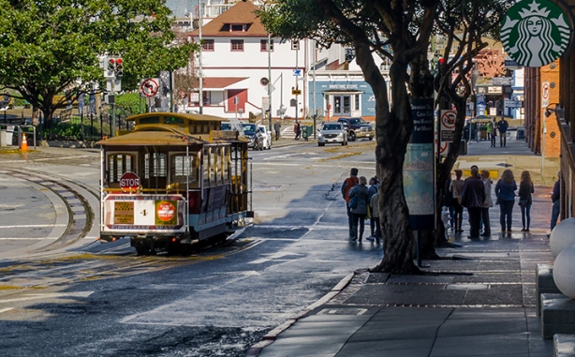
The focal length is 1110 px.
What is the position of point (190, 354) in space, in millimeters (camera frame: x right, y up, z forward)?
(-1118, -2031, 12881)

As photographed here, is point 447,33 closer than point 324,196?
Yes

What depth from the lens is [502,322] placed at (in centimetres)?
1341

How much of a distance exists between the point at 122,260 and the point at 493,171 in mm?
22798

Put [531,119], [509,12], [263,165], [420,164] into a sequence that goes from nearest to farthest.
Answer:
[509,12]
[420,164]
[263,165]
[531,119]

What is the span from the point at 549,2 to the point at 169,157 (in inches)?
439

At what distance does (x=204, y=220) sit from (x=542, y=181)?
19.6 meters

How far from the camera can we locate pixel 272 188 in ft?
134

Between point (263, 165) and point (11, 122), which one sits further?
point (11, 122)

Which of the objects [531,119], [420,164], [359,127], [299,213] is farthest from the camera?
[359,127]

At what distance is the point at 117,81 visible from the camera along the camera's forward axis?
5504 centimetres

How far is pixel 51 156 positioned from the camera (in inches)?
2050

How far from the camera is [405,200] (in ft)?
70.1

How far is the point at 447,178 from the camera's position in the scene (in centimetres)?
2710

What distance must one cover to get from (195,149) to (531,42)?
1054 cm

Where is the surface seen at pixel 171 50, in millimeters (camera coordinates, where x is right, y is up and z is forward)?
(-6065, 6727, 58362)

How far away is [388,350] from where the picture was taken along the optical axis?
12100 mm

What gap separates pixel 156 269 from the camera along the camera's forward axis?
22.4 metres

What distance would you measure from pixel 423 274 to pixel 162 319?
710 centimetres

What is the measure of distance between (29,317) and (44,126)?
147 ft

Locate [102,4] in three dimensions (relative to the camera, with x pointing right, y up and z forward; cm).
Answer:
(-925, 871, 5565)

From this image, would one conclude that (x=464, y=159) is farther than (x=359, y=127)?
No

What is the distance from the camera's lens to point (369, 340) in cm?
1298
